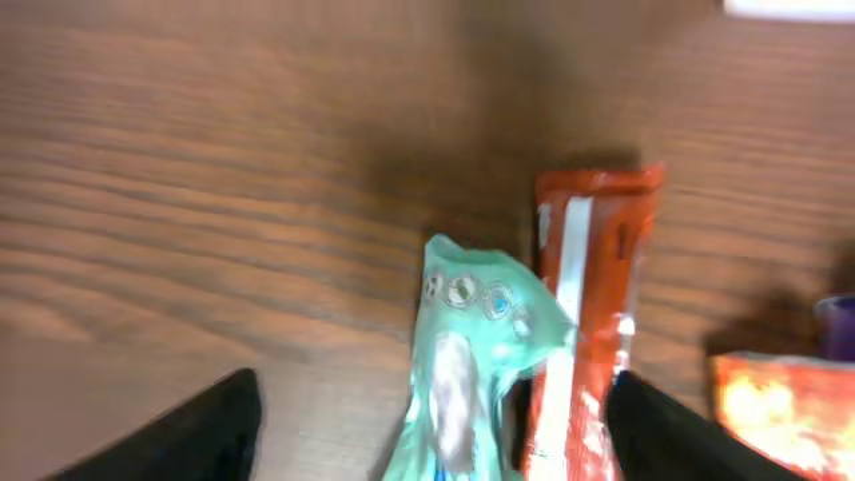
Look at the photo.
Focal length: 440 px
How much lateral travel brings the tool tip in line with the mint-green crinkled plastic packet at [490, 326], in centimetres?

From here, 2 centimetres to the right.

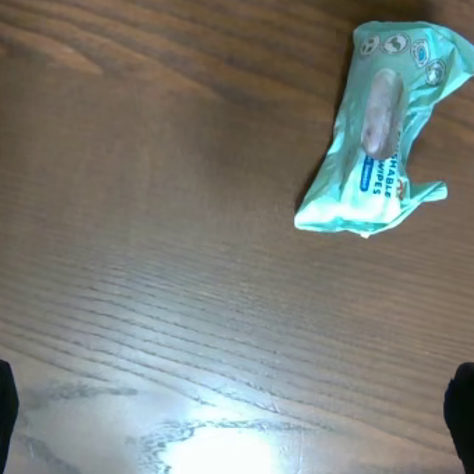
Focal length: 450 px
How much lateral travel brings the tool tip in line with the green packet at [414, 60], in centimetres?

From here, 9 centimetres to the right.

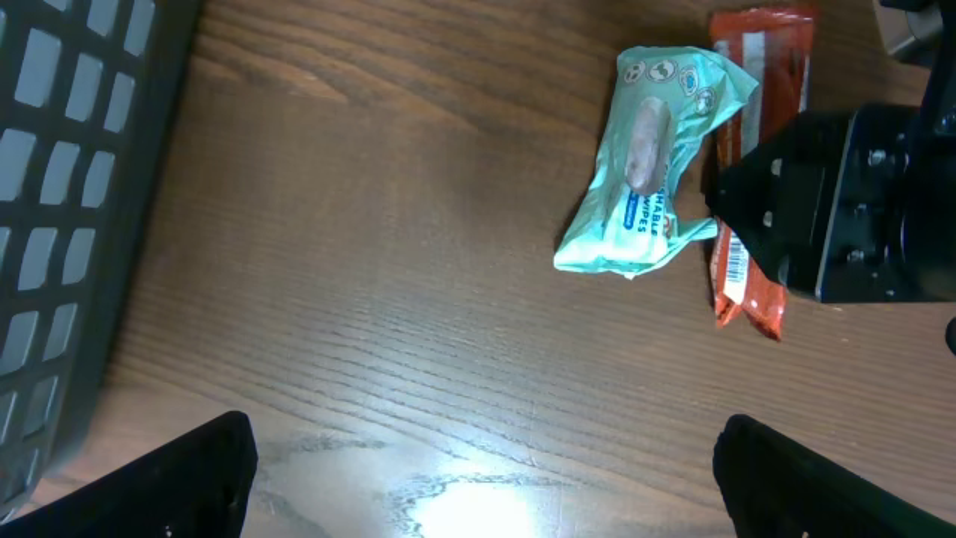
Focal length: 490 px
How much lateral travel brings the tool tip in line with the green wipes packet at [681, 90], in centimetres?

From here, 9 centimetres to the right.

